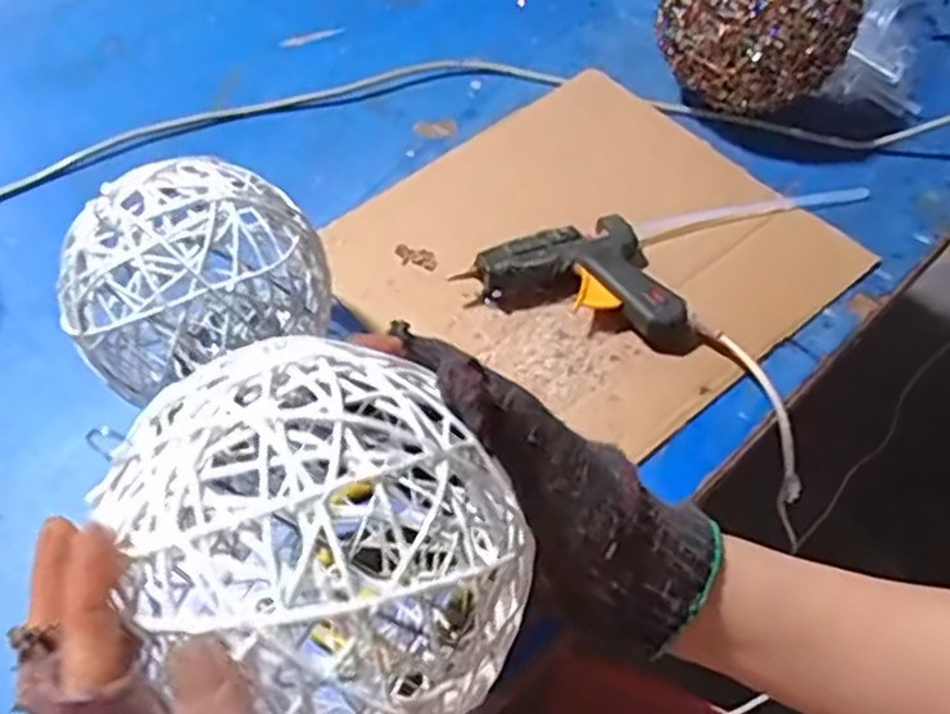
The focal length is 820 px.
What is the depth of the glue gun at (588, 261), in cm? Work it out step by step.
Edges: (452, 276), (700, 342)
Actual size ≈ 18.2 cm
Apparent size = √((700 − 452)² + (342 − 276)²) = 257 px
Depth = focal length × actual size ÷ apparent size = 820 × 18.2 ÷ 257 = 58.1 cm
